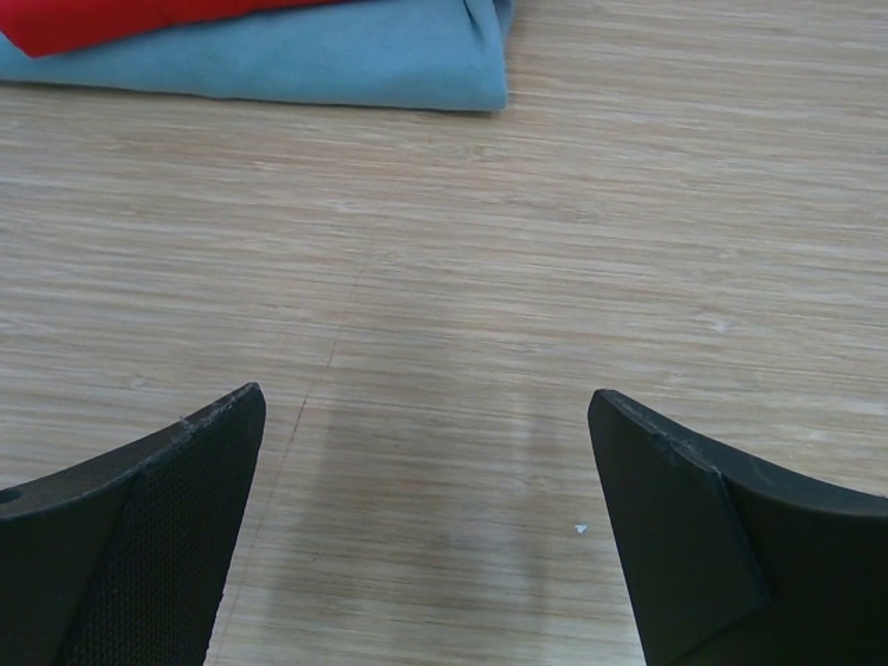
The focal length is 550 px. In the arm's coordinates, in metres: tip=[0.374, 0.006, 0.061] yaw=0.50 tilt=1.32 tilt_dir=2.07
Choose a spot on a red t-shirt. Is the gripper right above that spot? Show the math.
Red t-shirt: at (42, 27)
Going straight down, the gripper lands at: (435, 445)
Offset right in the picture ≈ -0.158 m
Offset up in the picture ≈ 0.160 m
Picture right, in the arm's axes = (cos(yaw), sin(yaw)) = (cos(0.50), sin(0.50)) = (0.878, 0.479)
Picture up, in the arm's axes = (-sin(yaw), cos(yaw)) = (-0.479, 0.878)
Move = offset right × picture right + offset up × picture up = -0.158 × (0.878, 0.479) + 0.160 × (-0.479, 0.878) = (-0.215, 0.065) m
Target = tip + move = (0.374, 0.006) + (-0.215, 0.065) = (0.159, 0.071) m
Distance to move = √((-0.215)² + 0.065²) = 0.225 m
Lined up (within 0.02 m)? 0.225 ≥ 0.02, so no
